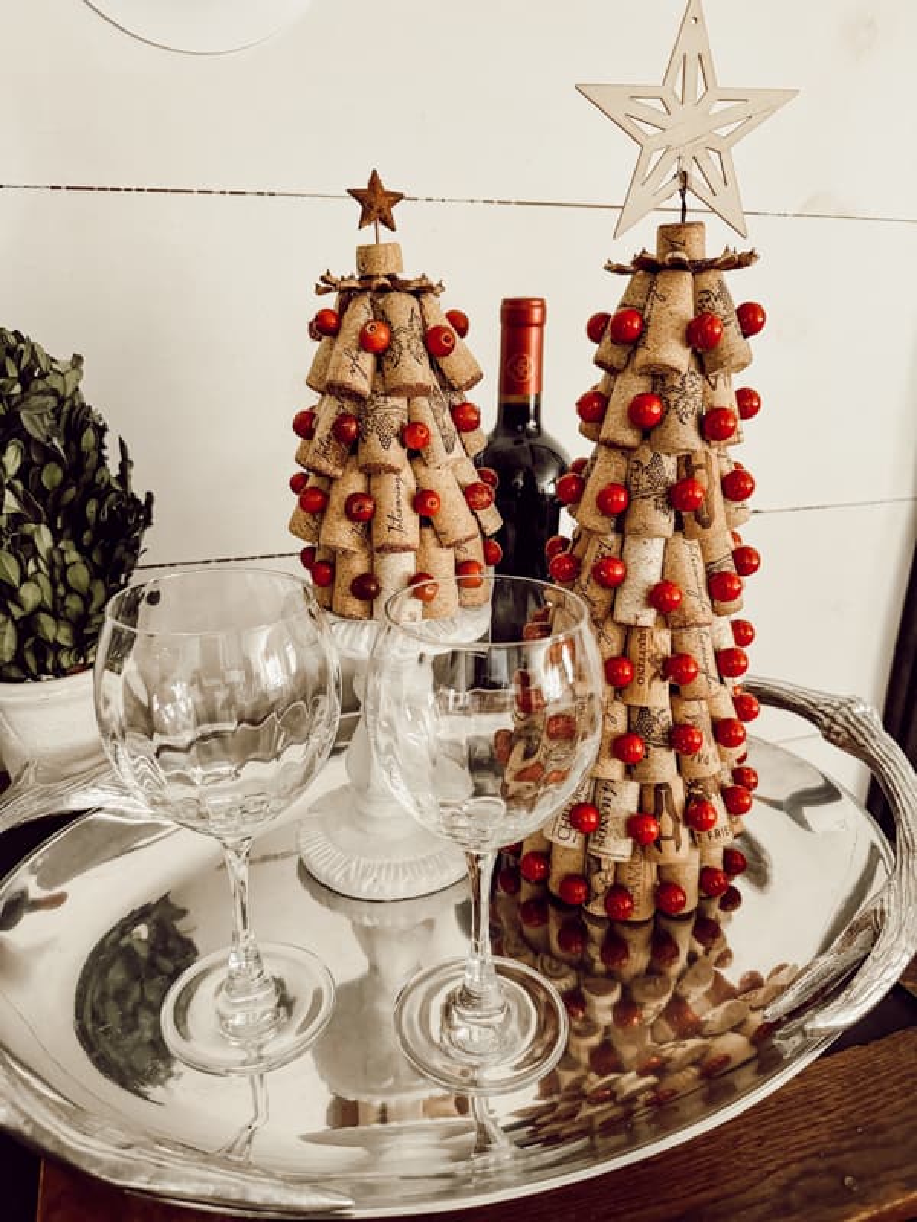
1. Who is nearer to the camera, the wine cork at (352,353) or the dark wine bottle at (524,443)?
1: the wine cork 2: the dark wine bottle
1
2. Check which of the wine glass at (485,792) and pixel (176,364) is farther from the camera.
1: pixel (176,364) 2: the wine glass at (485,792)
1
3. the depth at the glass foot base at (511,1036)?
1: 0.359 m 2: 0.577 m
2
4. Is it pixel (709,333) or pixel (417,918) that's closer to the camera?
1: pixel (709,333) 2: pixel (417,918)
1
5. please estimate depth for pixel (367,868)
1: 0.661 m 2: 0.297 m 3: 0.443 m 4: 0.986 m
1
